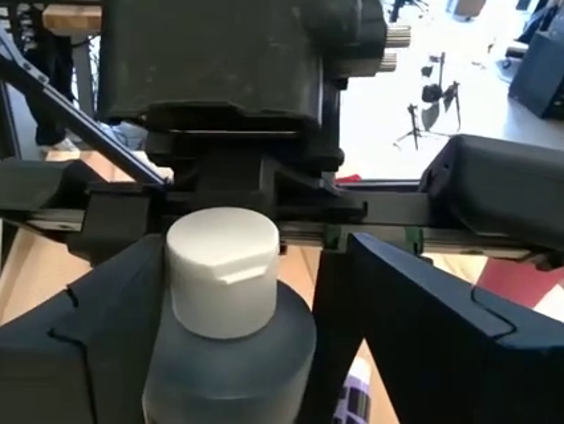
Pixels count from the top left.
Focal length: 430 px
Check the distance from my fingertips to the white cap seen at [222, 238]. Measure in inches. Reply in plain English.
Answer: The white cap seen at [222, 238] sits 0.7 in from the gripper's fingertips.
